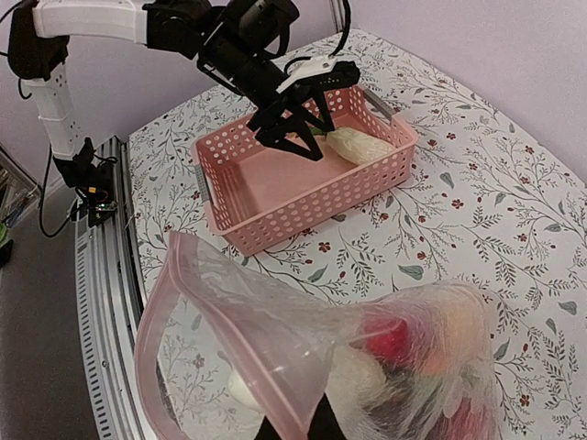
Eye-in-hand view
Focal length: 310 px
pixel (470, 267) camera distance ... 35.1 cm
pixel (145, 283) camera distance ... 45.2 cm
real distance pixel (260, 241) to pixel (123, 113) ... 61.1 cm
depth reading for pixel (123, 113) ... 72.8 cm
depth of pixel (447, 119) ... 49.7 cm
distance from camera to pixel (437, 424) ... 23.0 cm
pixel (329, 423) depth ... 6.1 cm
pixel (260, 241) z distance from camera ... 41.6 cm
